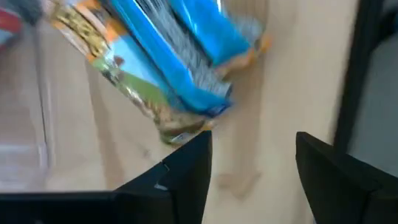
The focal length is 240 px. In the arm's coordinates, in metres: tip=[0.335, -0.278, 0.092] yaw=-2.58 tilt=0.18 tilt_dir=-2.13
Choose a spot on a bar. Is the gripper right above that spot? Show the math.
Bar: pixel (153, 57)
Where the gripper would land: (229, 98)
Offset right in the picture ≈ -0.050 m
Offset up in the picture ≈ 0.034 m
Picture right, in the arm's axes = (cos(yaw), sin(yaw)) = (cos(-2.58), sin(-2.58)) = (-0.846, -0.533)
Picture up, in the arm's axes = (-sin(yaw), cos(yaw)) = (0.533, -0.846)
Move = offset right × picture right + offset up × picture up = -0.050 × (-0.846, -0.533) + 0.034 × (0.533, -0.846) = (0.060, -0.002) m
Target = tip + move = (0.335, -0.278) + (0.060, -0.002) = (0.395, -0.280) m
Length of the move = √(0.060² + (-0.002)²) = 0.060 m
Lined up (within 0.02 m)? 0.060 ≥ 0.02, so no
